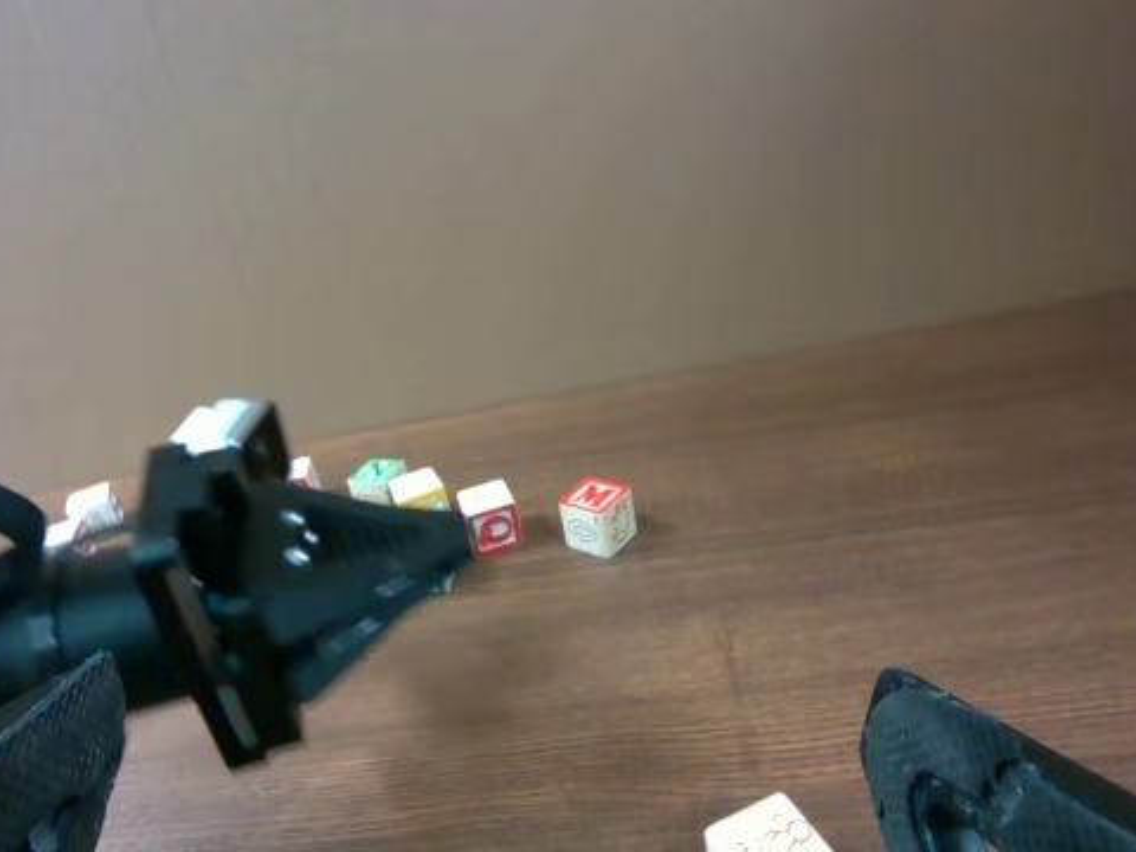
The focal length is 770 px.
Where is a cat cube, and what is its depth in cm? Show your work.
Pixel: (599, 521)
Edges: (597, 479), (597, 554)
Span in pixels = 554 - 479 = 75 px
Physical span ≈ 4.3 cm
Depth = focal length × physical span / span in pixels = 770 × 4.3 / 75 = 44.1 cm
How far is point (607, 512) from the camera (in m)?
0.420
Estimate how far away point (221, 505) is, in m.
0.252
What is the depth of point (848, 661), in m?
0.327
